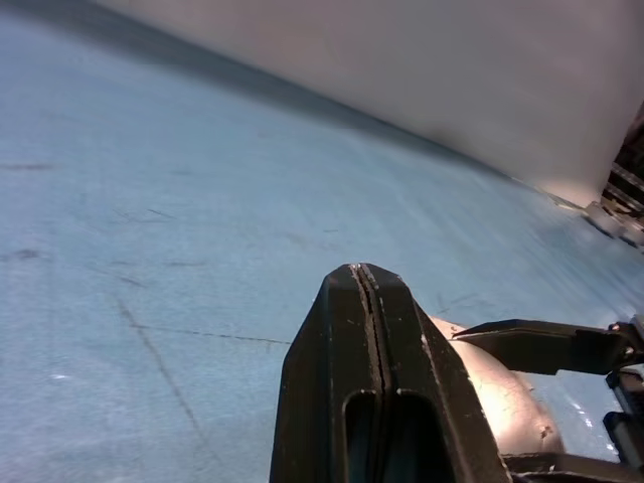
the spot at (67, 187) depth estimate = 21.6 centimeters
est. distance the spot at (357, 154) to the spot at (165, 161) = 26.7 centimeters
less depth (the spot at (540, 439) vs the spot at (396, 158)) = the spot at (540, 439)
